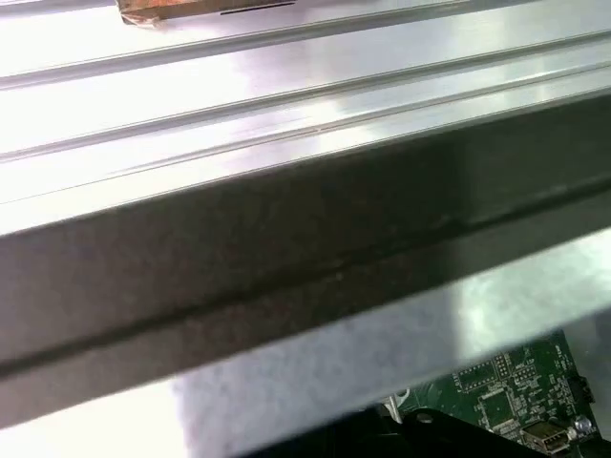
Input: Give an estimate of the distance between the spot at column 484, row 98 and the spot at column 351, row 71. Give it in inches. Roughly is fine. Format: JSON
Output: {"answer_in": 3}
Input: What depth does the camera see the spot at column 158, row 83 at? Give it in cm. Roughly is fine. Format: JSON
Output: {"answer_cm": 20}
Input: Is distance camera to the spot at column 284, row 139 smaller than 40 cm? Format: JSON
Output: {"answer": true}
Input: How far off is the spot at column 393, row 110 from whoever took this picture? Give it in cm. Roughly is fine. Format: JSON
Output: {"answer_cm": 22}
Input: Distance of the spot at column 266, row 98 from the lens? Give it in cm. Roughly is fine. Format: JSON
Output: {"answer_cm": 21}
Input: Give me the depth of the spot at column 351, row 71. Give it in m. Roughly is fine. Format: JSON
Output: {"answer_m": 0.22}
